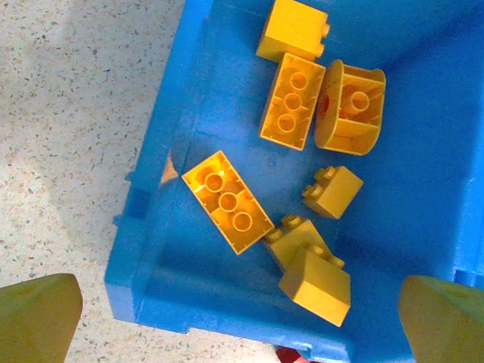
How far forward of the tool tip is the yellow brick located at <295, 29>, along the tool axis?
Answer:
About 17.5 centimeters.
Teleop check: in the wrist view, should I jog up or down to line up with the yellow brick located at <295, 29>, and how far?
Answer:
6.1 centimeters up.
Is the yellow brick located at <295, 29> on the left or right of the gripper as seen in the photo?
Answer:
Right.
